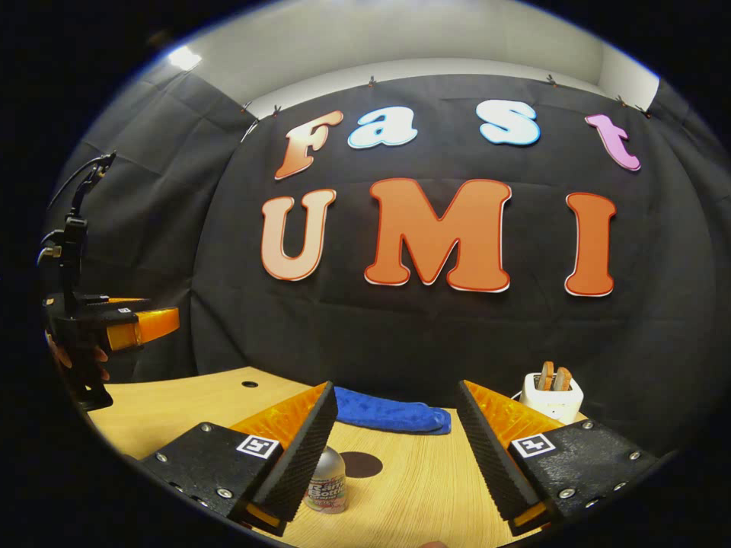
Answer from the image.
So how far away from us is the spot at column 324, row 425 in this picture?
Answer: 11.1 cm.
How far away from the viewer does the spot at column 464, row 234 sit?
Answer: 52.7 cm.
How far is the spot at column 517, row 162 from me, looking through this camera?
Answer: 48.6 cm.
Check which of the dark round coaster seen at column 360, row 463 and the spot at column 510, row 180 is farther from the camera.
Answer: The spot at column 510, row 180.
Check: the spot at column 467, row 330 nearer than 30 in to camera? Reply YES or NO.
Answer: YES.
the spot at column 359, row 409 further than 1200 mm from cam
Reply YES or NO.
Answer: NO.
